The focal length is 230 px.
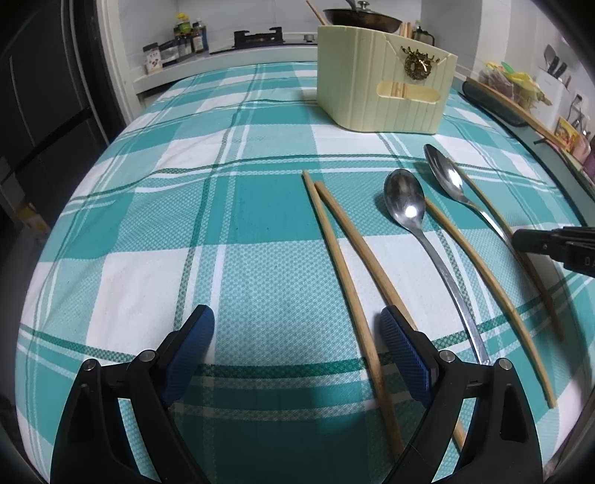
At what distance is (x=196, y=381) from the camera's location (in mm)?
95

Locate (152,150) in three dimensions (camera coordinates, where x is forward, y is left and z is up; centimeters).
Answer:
(23.4, 18.3, 12.4)

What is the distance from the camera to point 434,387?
5.8 cm

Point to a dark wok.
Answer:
(362,18)

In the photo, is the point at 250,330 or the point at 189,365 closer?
the point at 189,365

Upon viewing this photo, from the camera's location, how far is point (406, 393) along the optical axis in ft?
0.293

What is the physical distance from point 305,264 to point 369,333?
55 millimetres

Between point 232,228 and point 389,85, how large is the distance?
0.220 m

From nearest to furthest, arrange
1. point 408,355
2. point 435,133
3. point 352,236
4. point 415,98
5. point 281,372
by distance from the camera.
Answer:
point 408,355 < point 281,372 < point 352,236 < point 415,98 < point 435,133

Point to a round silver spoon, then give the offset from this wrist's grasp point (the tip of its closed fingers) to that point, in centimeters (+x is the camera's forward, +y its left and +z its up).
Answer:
(405, 205), offset (1.6, -7.7, 6.4)

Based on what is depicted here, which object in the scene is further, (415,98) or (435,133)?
(435,133)

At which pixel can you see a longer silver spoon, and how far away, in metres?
[446,174], 0.167 metres

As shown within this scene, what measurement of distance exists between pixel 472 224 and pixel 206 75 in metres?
0.696

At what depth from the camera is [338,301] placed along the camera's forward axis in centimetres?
12.3

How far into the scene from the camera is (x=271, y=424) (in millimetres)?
84

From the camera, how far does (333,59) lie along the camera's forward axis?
200 mm

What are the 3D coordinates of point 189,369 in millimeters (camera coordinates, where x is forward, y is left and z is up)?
(81, 45, -53)

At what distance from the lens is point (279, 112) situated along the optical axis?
272mm

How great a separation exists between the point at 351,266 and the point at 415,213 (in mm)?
64

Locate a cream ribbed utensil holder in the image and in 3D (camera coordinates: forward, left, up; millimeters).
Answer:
(383, 75), at (178, -92, 179)

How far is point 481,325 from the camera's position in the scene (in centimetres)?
10.5
